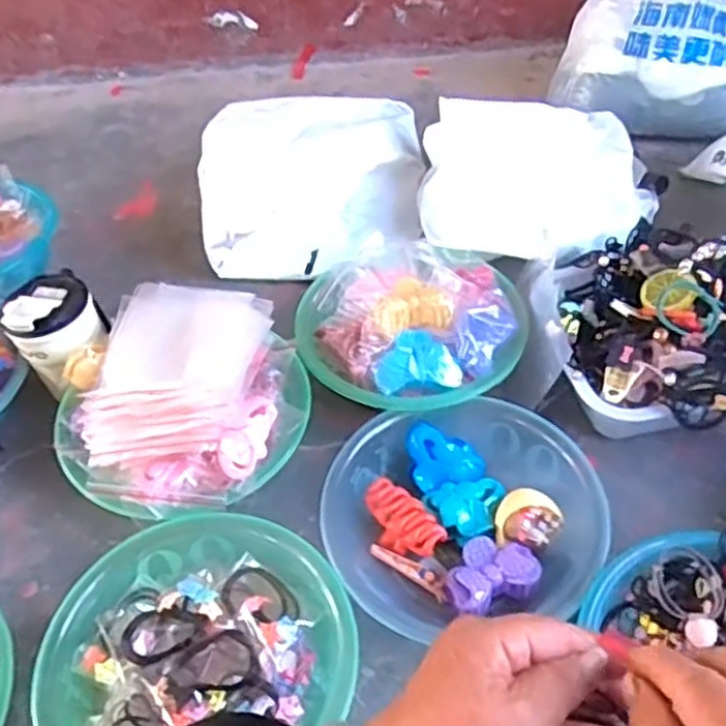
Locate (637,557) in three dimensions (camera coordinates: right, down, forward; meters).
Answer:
(0.219, 0.155, 0.604)

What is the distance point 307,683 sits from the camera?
1.934 feet

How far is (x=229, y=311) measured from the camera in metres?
0.76

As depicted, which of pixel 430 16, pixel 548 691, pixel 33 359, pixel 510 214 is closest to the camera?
pixel 548 691

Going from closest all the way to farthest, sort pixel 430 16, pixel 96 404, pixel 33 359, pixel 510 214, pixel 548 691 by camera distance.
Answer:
pixel 548 691
pixel 96 404
pixel 33 359
pixel 510 214
pixel 430 16

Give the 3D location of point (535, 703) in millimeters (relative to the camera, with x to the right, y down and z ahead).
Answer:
(69, 137, 305)

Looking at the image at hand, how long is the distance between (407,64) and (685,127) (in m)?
0.48

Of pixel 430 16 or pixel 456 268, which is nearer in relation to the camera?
pixel 456 268

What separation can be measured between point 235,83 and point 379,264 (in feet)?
2.35

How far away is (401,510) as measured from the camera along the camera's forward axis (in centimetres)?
68.1

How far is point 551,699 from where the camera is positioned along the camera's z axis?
31.0 cm

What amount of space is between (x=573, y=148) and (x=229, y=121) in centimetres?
46.0

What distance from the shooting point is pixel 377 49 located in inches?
53.06

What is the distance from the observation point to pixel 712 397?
26.97 inches

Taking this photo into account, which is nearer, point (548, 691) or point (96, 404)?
point (548, 691)

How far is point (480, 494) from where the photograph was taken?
2.289 feet

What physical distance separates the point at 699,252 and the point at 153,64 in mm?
1040

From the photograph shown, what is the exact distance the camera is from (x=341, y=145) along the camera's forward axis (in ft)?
3.31

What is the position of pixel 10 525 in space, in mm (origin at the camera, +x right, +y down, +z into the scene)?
(-346, 160, 745)

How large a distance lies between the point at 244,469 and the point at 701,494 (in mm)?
437

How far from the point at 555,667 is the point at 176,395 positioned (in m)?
0.40

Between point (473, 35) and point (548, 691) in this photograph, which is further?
point (473, 35)

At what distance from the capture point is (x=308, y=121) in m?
1.03
